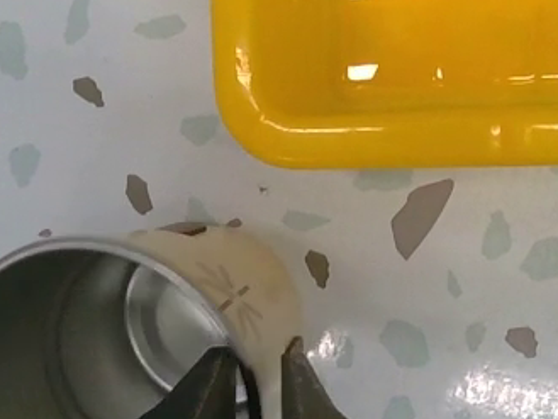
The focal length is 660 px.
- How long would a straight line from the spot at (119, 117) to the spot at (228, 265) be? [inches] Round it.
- 3 in.
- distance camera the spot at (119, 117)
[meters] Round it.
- 0.22 m.
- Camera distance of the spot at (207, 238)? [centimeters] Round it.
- 19 cm.
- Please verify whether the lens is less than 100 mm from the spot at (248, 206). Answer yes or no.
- No.
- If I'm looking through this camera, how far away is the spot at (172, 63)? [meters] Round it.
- 0.22 m.
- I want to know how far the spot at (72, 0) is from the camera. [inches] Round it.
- 9 in.
